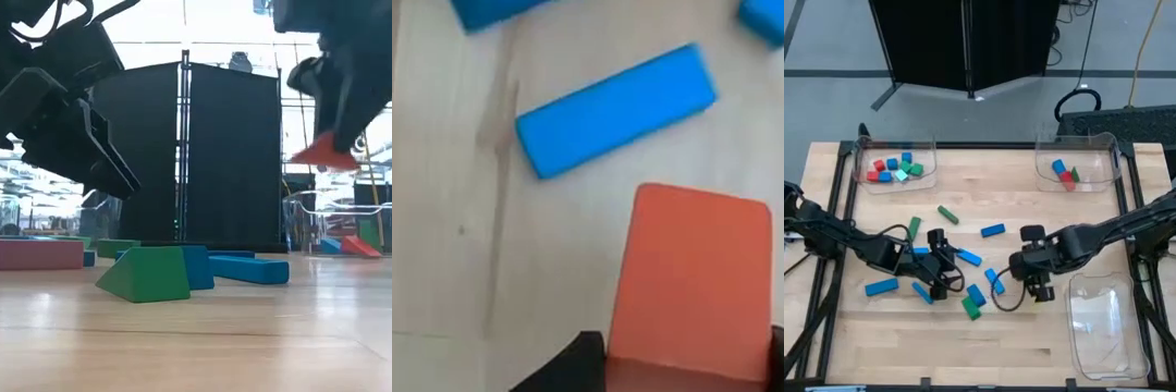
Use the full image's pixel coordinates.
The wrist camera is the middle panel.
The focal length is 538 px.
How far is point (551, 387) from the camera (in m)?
0.078
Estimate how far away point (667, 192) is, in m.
0.109
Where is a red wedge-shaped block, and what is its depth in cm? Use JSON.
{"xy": [692, 300], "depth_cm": 9.7}
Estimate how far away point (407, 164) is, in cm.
20.6
